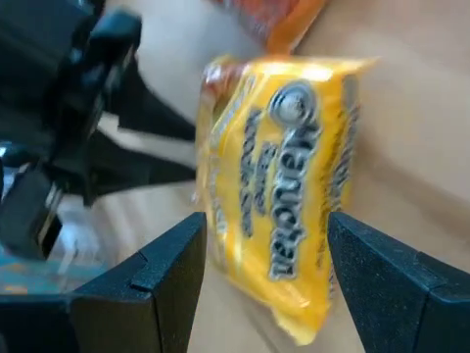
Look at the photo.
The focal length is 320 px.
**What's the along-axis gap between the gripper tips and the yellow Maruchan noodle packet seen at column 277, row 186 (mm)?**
39 mm forward.

